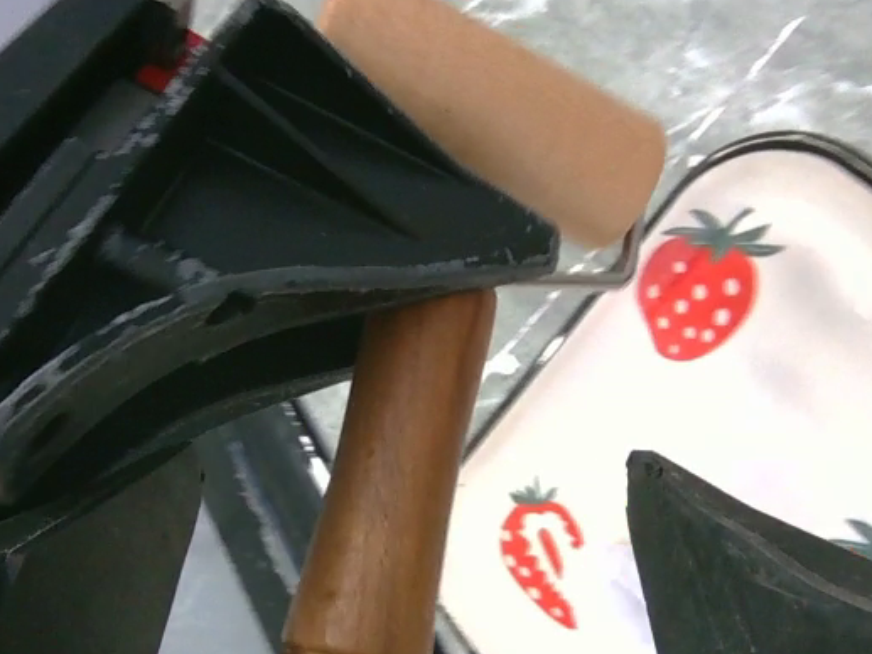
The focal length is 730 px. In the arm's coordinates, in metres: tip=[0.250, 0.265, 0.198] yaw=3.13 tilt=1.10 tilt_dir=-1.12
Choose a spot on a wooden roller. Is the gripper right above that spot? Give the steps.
Wooden roller: at (382, 482)
Where the gripper would land: (406, 467)
Gap right in the picture: about 0.006 m (measured in the arm's xy plane; from this camera angle, the point appears left of the landing spot)
Gap up in the picture: about -0.002 m
Picture right, in the arm's axes = (cos(yaw), sin(yaw)) = (cos(3.13), sin(3.13)) = (-1.000, 0.012)
Picture up, in the arm's axes = (-sin(yaw), cos(yaw)) = (-0.012, -1.000)
Move = gap right * picture right + gap up * picture up = 0.006 * (-1.000, 0.012) + (-0.002) * (-0.012, -1.000) = (-0.006, 0.002) m
Target = tip + move = (0.250, 0.265) + (-0.006, 0.002) = (0.244, 0.267) m
Length of the move = sqrt((-0.006)^2 + 0.002^2) = 0.006 m
Lined up (within 0.02 m)? 0.006 < 0.02, so yes
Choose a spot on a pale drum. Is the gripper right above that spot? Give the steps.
Pale drum: at (500, 117)
Where the gripper would land: (406, 467)
Gap right in the picture: about 0.015 m
Gap up in the picture: about 0.073 m
Picture right, in the arm's axes = (cos(yaw), sin(yaw)) = (cos(3.13), sin(3.13)) = (-1.000, 0.012)
Picture up, in the arm's axes = (-sin(yaw), cos(yaw)) = (-0.012, -1.000)
Move = gap right * picture right + gap up * picture up = 0.015 * (-1.000, 0.012) + 0.073 * (-0.012, -1.000) = (-0.016, -0.073) m
Target = tip + move = (0.250, 0.265) + (-0.016, -0.073) = (0.234, 0.192) m
Length of the move = sqrt((-0.016)^2 + (-0.073)^2) = 0.075 m
Lined up (within 0.02 m)? 0.075 >= 0.02, so no
